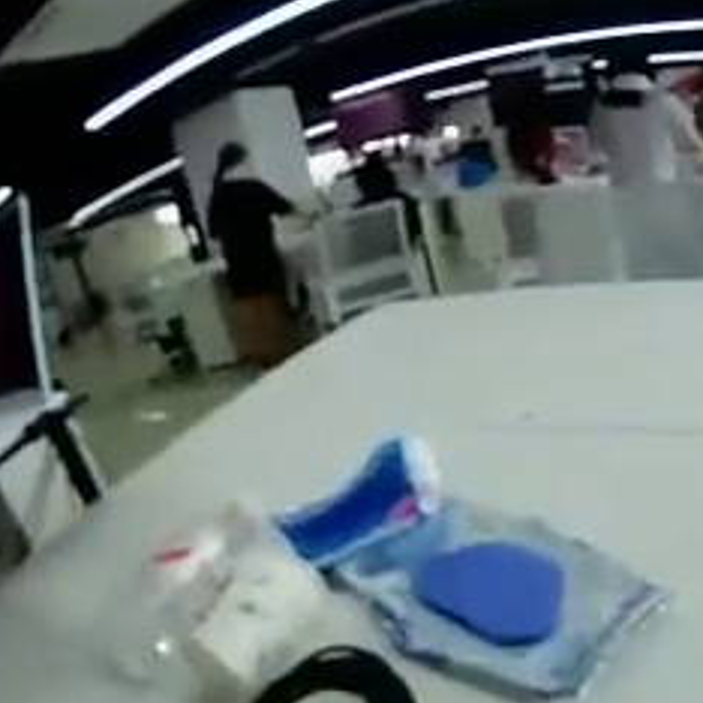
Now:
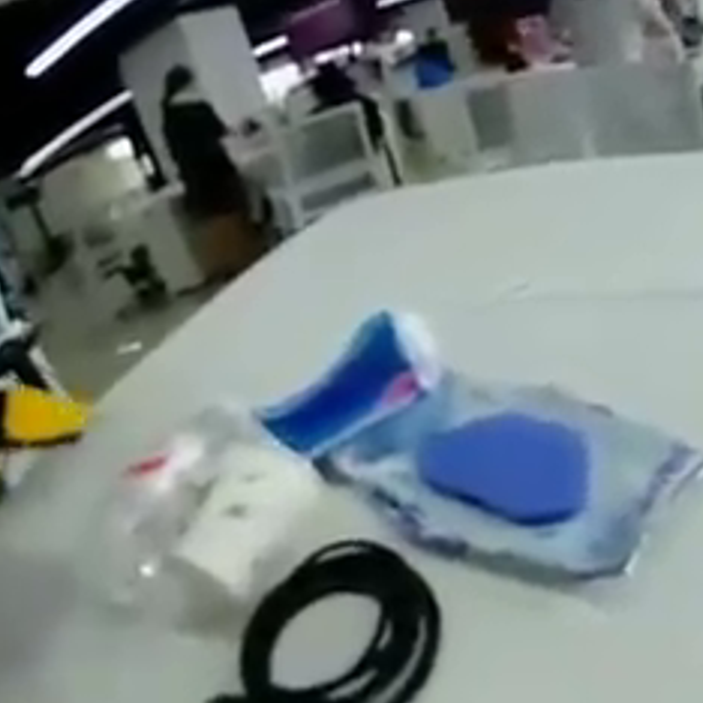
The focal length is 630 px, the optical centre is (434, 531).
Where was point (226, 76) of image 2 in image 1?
[277, 156]
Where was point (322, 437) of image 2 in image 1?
[331, 548]
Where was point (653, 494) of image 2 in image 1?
[613, 626]
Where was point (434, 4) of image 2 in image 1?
[480, 102]
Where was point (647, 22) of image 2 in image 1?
[681, 138]
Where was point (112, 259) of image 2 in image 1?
[149, 326]
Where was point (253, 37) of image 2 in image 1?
[306, 119]
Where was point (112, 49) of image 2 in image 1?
[169, 115]
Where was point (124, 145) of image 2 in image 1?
[171, 211]
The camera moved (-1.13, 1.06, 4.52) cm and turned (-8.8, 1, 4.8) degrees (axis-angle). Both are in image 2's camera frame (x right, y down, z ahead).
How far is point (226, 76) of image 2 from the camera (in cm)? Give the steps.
Same point in image 1: (277, 156)
Lens distortion: too large to triangulate
Depth ≈ 426.1 cm
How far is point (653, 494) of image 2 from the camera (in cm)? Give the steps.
Same point in image 1: (613, 626)
Lens distortion: too large to triangulate
Depth ≈ 29.1 cm
